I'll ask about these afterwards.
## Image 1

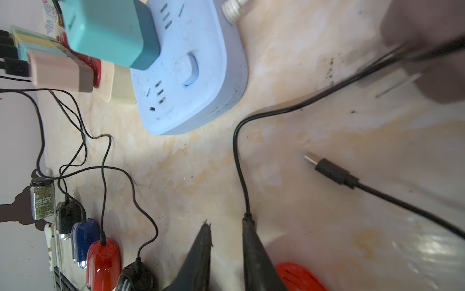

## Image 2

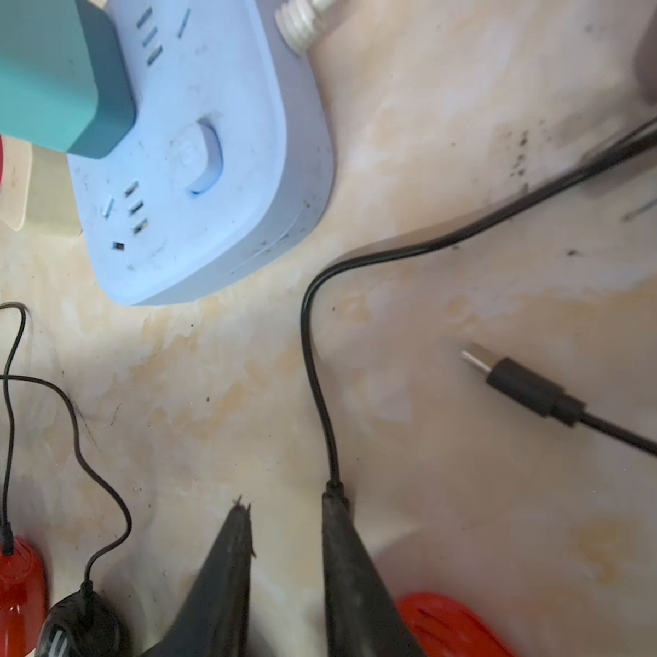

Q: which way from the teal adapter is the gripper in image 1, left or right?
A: right
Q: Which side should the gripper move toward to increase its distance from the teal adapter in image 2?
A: right
